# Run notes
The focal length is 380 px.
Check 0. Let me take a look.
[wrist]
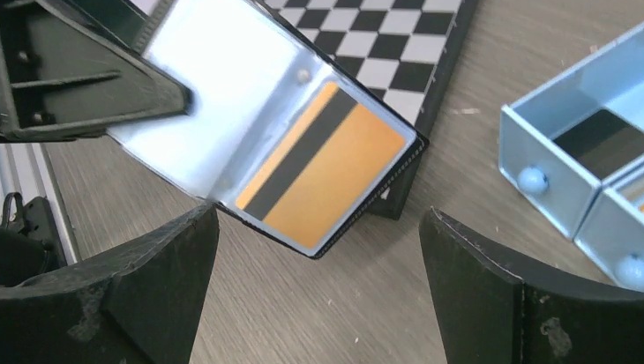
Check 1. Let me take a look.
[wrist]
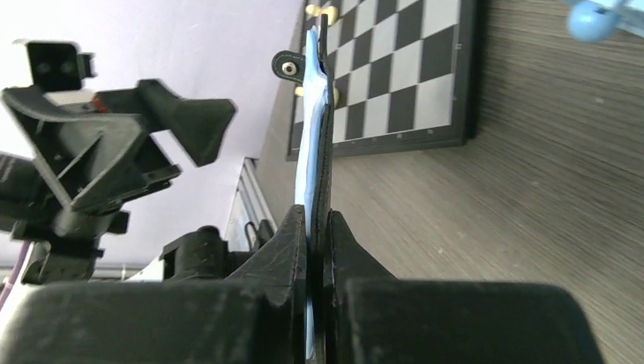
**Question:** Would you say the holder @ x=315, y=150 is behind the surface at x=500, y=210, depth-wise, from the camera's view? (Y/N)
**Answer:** N

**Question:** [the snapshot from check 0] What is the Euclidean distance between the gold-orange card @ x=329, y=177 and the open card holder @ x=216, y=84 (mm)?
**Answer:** 74 mm

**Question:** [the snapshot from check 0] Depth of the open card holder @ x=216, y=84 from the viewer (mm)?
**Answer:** 183 mm

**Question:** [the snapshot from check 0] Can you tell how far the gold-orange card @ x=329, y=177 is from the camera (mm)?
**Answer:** 205 mm

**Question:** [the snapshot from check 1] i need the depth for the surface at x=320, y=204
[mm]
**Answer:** 114 mm

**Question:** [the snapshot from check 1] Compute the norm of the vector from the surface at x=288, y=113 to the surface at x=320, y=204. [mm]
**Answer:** 496 mm

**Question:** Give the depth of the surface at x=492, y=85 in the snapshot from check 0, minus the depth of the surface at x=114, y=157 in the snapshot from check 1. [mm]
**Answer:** 98 mm

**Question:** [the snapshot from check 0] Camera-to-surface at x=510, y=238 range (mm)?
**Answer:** 274 mm

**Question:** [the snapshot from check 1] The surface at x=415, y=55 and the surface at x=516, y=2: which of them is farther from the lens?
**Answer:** The surface at x=415, y=55

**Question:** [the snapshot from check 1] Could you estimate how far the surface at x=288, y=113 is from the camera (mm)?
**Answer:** 595 mm

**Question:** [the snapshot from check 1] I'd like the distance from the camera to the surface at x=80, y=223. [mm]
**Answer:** 347 mm

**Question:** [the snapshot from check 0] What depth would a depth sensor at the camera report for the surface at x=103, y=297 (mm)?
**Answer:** 75 mm

